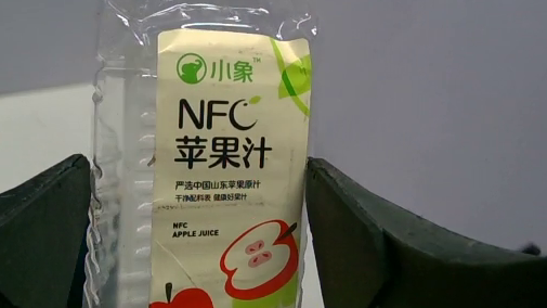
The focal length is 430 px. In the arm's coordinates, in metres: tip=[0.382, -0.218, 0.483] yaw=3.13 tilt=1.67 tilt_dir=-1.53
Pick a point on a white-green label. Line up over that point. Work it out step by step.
White-green label: pixel (234, 90)
Going straight down, the gripper lands at: (197, 166)
Offset right in the picture ≈ -0.005 m (measured parallel to the ground, though from here the point appears right of the landing spot)
Offset up in the picture ≈ 0.001 m
Picture right, in the arm's axes = (cos(yaw), sin(yaw)) = (cos(3.13), sin(3.13)) = (-1.000, 0.012)
Picture up, in the arm's axes = (-sin(yaw), cos(yaw)) = (-0.012, -1.000)
Move = offset right × picture right + offset up × picture up = -0.005 × (-1.000, 0.012) + 0.001 × (-0.012, -1.000) = (0.005, -0.001) m
Target = tip + move = (0.382, -0.218) + (0.005, -0.001) = (0.387, -0.219) m
Distance to move = √(0.005² + (-0.001)²) = 0.005 m
Lined up already (within 0.02 m)? 0.005 < 0.02, so yes
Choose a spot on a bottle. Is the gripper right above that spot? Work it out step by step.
Bottle: pixel (210, 25)
Going straight down, the gripper lands at: (197, 166)
Offset right in the picture ≈ -0.017 m (measured parallel to the ground, though from here the point appears right of the landing spot)
Offset up in the picture ≈ 0.018 m
Picture right, in the arm's axes = (cos(yaw), sin(yaw)) = (cos(3.13), sin(3.13)) = (-1.000, 0.012)
Picture up, in the arm's axes = (-sin(yaw), cos(yaw)) = (-0.012, -1.000)
Move = offset right × picture right + offset up × picture up = -0.017 × (-1.000, 0.012) + 0.018 × (-0.012, -1.000) = (0.017, -0.018) m
Target = tip + move = (0.382, -0.218) + (0.017, -0.018) = (0.399, -0.236) m
Distance to move = √(0.017² + (-0.018)²) = 0.025 m
Lined up (within 0.02 m)? 0.025 ≥ 0.02, so no
